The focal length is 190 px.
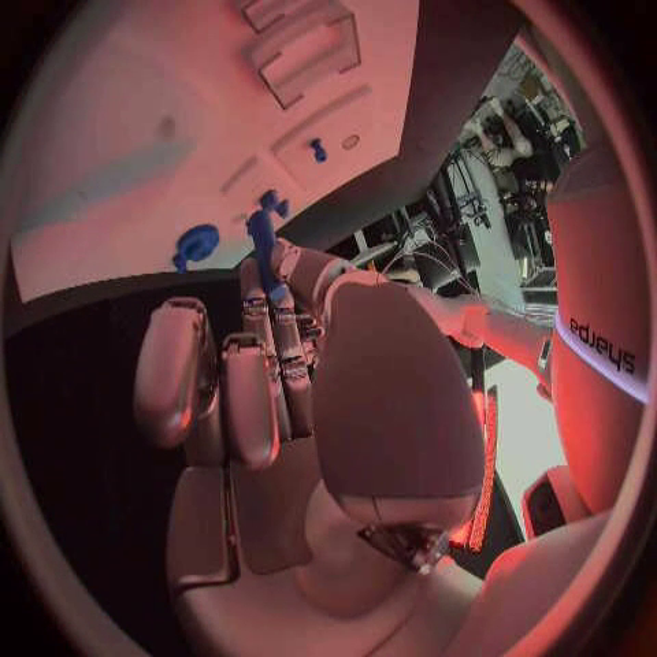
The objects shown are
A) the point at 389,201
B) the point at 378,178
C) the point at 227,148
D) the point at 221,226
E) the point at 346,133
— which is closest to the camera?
the point at 227,148

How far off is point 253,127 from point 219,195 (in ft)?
0.262

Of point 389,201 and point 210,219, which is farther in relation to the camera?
point 389,201

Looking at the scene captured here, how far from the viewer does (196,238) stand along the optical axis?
199 mm

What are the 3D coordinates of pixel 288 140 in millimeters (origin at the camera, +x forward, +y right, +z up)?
(149, -36, 153)

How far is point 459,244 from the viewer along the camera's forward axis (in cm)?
53.5

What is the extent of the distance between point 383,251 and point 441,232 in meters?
1.139

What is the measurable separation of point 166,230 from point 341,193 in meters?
0.301

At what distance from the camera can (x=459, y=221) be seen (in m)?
0.515

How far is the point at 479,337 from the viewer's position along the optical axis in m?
0.375

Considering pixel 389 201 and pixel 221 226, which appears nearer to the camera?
pixel 221 226

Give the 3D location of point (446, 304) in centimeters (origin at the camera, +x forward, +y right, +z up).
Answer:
(39.3, 30.2, 4.6)

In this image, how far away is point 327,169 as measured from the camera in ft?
0.738

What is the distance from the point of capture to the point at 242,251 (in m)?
0.342

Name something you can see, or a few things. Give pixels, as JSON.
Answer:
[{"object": "blue peg", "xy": [263, 249]}]

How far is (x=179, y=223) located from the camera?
0.548 feet

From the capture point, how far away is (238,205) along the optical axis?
0.679 ft

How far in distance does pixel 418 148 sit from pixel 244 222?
1.066 feet
